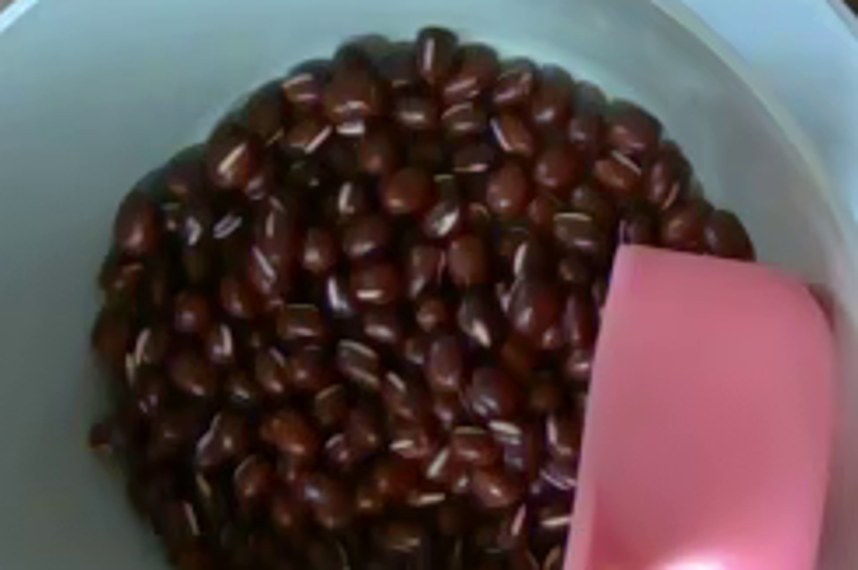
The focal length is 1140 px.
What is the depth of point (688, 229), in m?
0.155
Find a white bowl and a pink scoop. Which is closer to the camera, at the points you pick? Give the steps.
White bowl: at (26, 536), depth ≈ 14.9 cm
Pink scoop: at (698, 466), depth ≈ 11.9 cm
Depths: 11.9 < 14.9
Closer: pink scoop
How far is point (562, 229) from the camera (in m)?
0.155
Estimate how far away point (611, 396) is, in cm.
12.1
